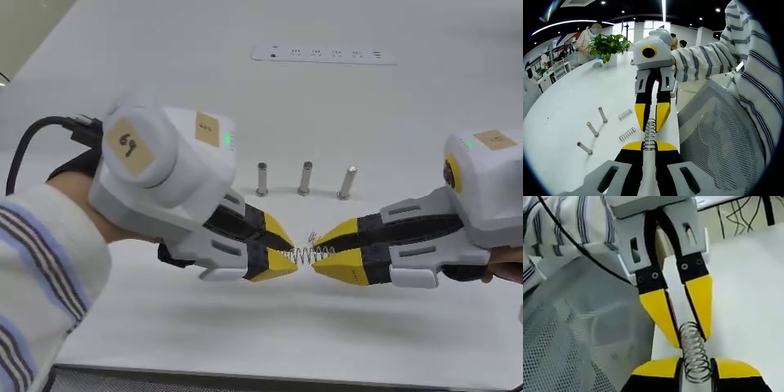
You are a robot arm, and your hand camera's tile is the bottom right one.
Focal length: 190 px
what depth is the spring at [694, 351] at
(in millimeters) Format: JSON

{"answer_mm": 124}

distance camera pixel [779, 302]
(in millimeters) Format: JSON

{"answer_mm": 255}

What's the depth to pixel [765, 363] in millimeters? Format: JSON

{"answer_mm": 188}

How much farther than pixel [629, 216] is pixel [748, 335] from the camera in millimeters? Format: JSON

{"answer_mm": 58}

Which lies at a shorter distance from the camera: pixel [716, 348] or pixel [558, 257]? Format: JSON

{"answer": "pixel [716, 348]"}

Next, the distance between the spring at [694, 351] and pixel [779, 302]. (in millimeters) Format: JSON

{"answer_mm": 213}

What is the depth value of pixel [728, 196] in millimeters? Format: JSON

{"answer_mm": 525}

